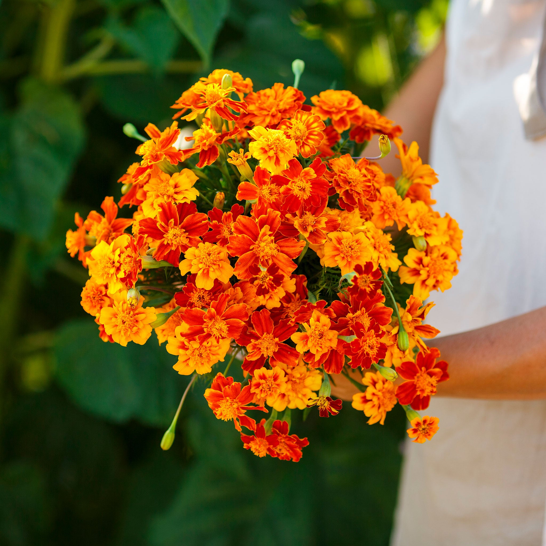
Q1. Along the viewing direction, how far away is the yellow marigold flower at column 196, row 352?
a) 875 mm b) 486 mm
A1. b

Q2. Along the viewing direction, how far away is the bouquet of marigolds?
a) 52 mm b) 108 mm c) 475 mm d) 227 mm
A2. c

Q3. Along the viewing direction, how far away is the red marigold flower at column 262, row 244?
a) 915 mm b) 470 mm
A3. b

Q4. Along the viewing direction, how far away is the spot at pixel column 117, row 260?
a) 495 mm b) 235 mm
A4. a

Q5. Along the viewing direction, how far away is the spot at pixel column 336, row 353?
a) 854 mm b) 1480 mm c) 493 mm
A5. c

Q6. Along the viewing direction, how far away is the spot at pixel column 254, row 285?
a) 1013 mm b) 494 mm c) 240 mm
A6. b

